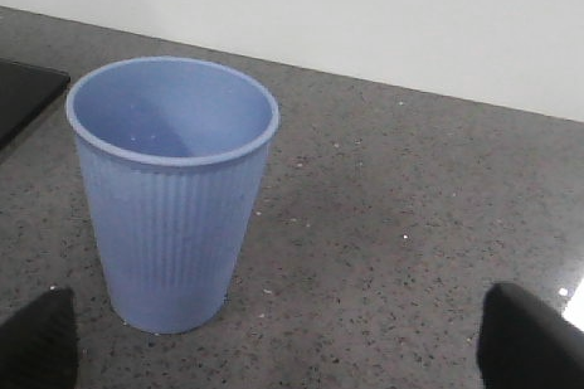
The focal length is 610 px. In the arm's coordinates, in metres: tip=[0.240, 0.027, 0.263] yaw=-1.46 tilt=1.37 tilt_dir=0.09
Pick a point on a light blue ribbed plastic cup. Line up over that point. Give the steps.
Light blue ribbed plastic cup: pixel (174, 132)
Spot straight below the gripper: below the picture
Gap right in the picture ~ -0.044 m
Gap up in the picture ~ 0.161 m
Picture right, in the arm's axes = (cos(yaw), sin(yaw)) = (cos(-1.46), sin(-1.46)) = (0.111, -0.994)
Picture up, in the arm's axes = (-sin(yaw), cos(yaw)) = (0.994, 0.111)
Move = gap right * picture right + gap up * picture up = -0.044 * (0.111, -0.994) + 0.161 * (0.994, 0.111) = (0.155, 0.062) m
Goal = tip + move = (0.240, 0.027) + (0.155, 0.062) = (0.395, 0.089) m
Distance to move = sqrt(0.155**2 + 0.062**2) = 0.167 m
Already lined up (within 0.02 m)? 0.167 >= 0.02, so no
